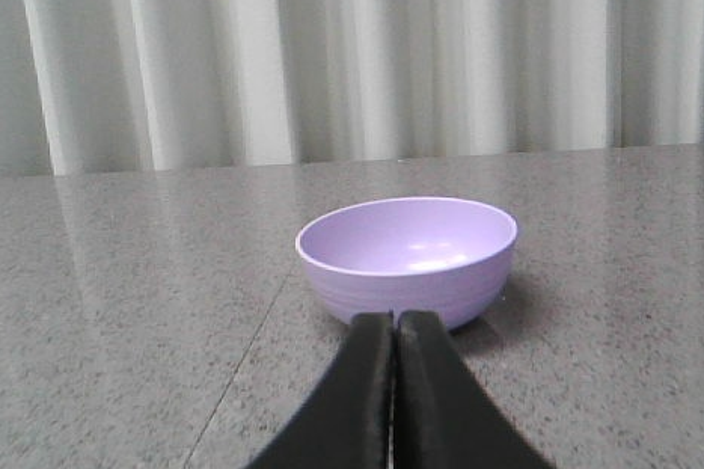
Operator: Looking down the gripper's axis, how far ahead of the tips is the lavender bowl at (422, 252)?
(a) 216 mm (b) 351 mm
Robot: b
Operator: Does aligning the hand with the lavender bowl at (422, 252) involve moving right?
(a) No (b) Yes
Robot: b
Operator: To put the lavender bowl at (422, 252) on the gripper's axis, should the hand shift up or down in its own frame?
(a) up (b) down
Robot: b
